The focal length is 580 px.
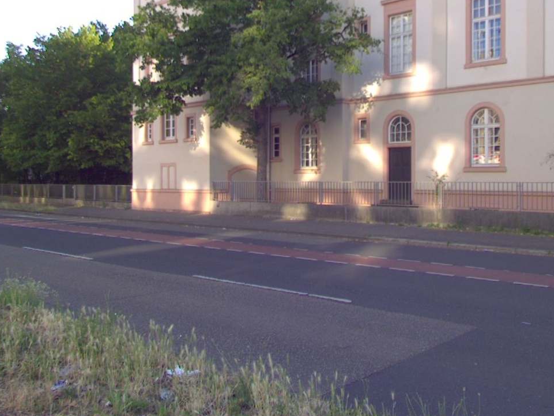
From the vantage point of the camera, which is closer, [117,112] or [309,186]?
[309,186]

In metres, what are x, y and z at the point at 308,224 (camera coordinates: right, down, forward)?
(1.07, 0.53, 19.89)

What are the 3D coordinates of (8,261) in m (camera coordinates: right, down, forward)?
(-5.06, 0.96, 10.87)

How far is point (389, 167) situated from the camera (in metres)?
23.6

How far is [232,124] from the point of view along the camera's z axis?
25.5 metres

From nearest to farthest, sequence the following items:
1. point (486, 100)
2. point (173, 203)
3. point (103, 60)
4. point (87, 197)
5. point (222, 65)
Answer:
point (486, 100), point (222, 65), point (173, 203), point (87, 197), point (103, 60)

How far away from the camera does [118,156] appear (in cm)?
3332

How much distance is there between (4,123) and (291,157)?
1952 cm

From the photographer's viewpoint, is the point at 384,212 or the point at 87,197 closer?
the point at 384,212

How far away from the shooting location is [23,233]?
56.6 ft

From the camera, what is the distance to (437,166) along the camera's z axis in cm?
2206

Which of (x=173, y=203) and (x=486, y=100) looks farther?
(x=173, y=203)

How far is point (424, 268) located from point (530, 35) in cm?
1297

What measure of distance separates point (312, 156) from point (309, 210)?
5.60 meters

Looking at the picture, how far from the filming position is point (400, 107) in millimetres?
22993

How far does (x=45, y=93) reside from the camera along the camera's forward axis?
113ft

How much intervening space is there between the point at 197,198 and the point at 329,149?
6113 mm

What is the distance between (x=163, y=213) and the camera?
2685cm

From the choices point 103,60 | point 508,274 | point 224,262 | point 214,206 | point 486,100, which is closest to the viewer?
point 508,274

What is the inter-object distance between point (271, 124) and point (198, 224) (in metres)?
8.10

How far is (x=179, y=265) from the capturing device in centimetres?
1056

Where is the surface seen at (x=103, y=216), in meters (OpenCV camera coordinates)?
(-7.96, 0.36, 26.40)

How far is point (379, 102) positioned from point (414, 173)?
329 cm
